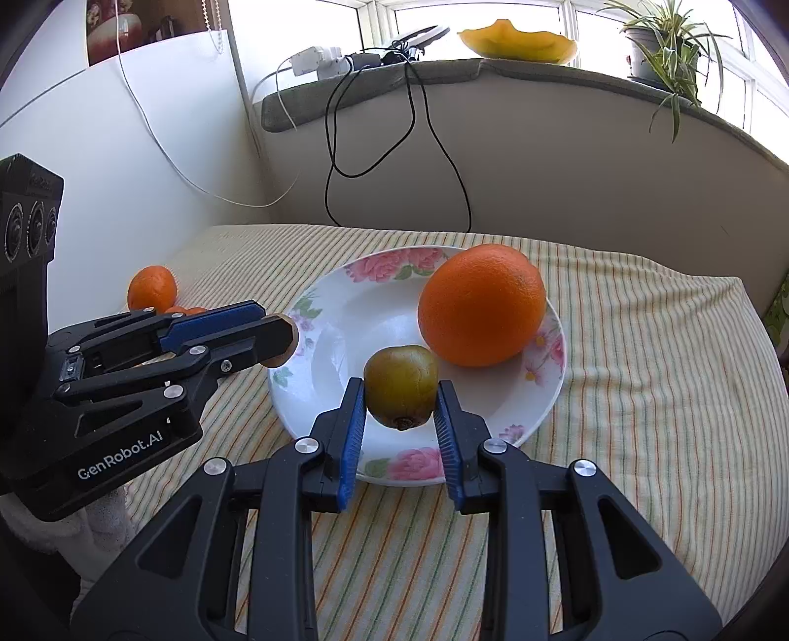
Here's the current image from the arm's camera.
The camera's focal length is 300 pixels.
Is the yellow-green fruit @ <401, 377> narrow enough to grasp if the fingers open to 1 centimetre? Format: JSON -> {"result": false}
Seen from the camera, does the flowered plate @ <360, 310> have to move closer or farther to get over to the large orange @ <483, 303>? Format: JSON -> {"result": "closer"}
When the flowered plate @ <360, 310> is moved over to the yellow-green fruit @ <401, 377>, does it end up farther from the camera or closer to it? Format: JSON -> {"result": "closer"}
